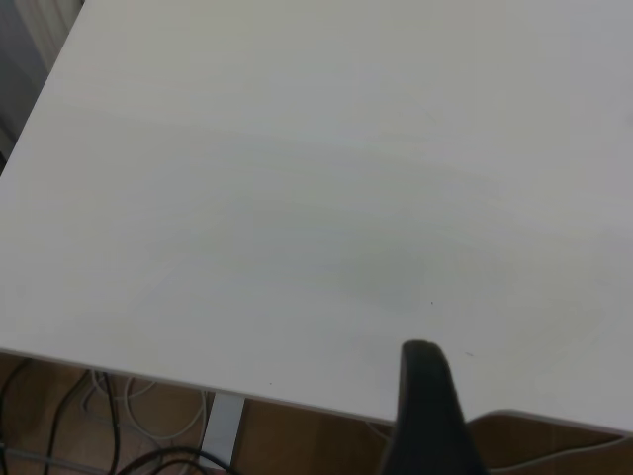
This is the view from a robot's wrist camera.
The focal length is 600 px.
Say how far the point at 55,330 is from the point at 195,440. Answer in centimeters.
78.3

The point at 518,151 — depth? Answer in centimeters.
55.3

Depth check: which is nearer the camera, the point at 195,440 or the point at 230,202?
point at 230,202

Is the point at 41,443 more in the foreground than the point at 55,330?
nope

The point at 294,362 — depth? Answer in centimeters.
45.8

